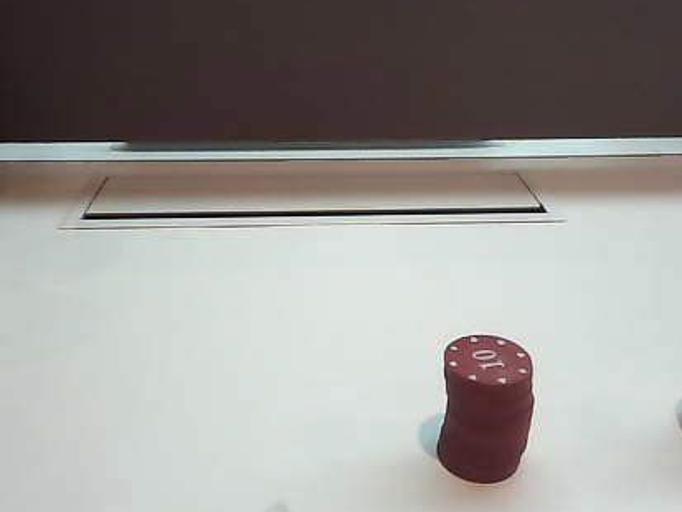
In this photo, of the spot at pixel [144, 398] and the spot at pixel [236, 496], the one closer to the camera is the spot at pixel [236, 496].
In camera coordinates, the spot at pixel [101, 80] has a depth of 65.3 centimeters.
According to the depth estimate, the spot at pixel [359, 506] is 31.7 centimeters from the camera.
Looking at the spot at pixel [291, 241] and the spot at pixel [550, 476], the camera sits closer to the spot at pixel [550, 476].
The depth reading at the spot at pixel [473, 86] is 67.5 centimeters.
